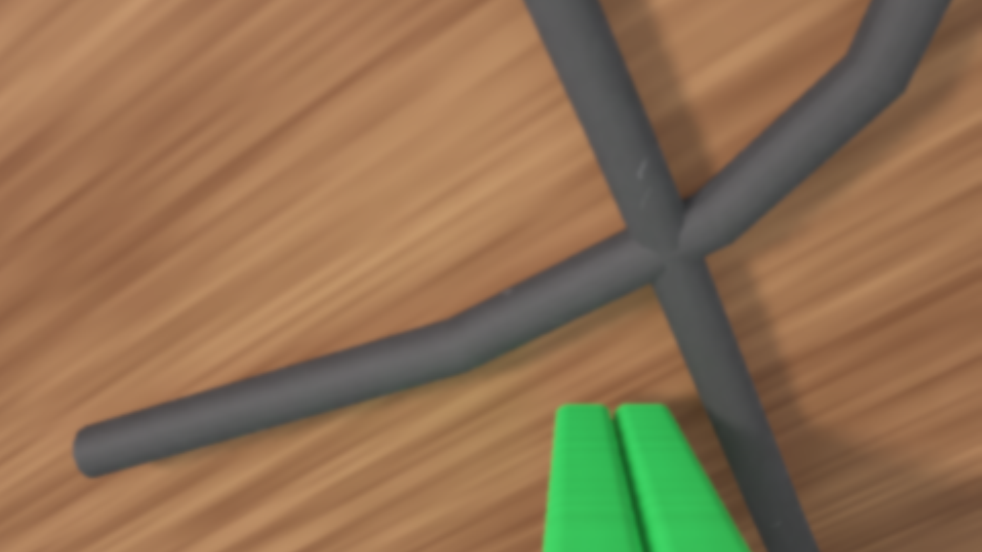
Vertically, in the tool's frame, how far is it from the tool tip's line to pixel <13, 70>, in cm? 4.0 cm up
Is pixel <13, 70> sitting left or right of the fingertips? Left
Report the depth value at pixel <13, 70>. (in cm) 7.8 cm
